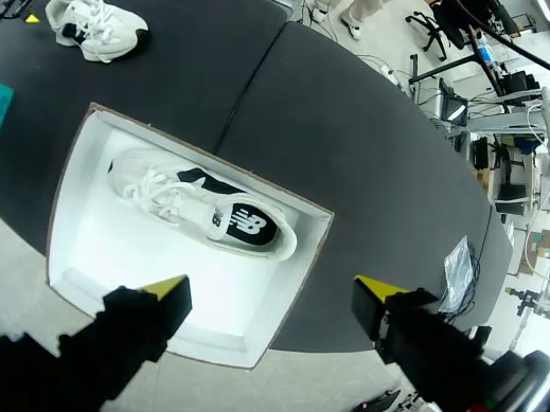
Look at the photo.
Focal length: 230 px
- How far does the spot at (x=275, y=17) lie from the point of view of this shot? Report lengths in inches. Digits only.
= 13.8
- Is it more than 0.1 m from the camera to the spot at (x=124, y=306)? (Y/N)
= N.
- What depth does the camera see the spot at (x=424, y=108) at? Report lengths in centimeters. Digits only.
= 124.0
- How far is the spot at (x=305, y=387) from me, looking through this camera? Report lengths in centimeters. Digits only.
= 145.6
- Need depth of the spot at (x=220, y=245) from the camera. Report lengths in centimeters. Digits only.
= 28.6
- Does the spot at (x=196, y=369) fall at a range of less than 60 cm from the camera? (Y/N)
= N.
